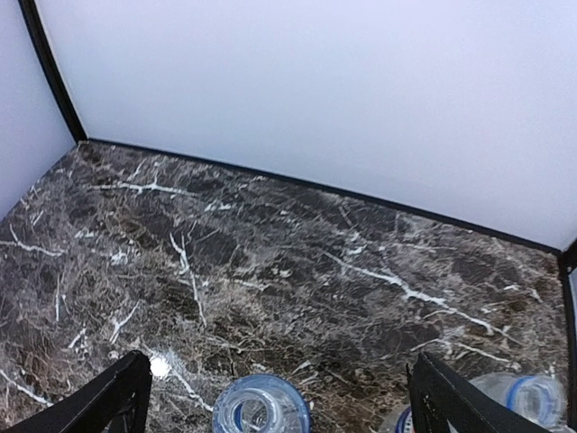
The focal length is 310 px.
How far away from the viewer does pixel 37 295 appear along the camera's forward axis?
15.35 inches

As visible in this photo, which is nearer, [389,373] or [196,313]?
[389,373]

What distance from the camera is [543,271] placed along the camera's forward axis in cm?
37.5

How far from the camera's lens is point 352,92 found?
1.318ft

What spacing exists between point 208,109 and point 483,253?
52.4 cm

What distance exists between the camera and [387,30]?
32.0 cm

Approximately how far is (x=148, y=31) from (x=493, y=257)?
26.92 inches

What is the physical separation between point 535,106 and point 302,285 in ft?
1.326

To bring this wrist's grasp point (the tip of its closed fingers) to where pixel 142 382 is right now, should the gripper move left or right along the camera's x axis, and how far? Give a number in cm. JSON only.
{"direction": "left", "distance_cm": 4.6}

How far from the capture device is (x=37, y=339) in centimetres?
33.9

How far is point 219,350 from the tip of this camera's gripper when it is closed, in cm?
28.1

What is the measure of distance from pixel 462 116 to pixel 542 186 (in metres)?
0.186

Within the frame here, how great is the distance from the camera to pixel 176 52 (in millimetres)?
452

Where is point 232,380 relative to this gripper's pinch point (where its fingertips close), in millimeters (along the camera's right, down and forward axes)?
(-55, 135, 225)

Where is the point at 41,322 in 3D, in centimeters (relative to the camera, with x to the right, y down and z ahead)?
(-36.8, 16.2, 35.8)

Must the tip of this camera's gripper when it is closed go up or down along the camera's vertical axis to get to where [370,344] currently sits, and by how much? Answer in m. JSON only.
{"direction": "down", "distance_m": 0.100}

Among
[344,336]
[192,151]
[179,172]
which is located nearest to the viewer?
[344,336]

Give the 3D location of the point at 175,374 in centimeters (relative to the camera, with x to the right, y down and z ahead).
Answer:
(-12.4, 18.7, 32.1)

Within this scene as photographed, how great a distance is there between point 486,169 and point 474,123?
81 mm

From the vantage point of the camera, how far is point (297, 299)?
385mm

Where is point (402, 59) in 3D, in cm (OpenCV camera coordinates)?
(15.7, -20.2, 33.9)

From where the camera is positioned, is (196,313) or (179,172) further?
(179,172)

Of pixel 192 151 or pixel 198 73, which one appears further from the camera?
pixel 192 151

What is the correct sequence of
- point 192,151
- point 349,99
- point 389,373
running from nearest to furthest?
1. point 389,373
2. point 349,99
3. point 192,151

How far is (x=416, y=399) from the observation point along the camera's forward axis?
0.086 meters

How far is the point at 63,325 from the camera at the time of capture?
35.9cm

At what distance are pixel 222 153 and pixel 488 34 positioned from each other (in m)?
0.493
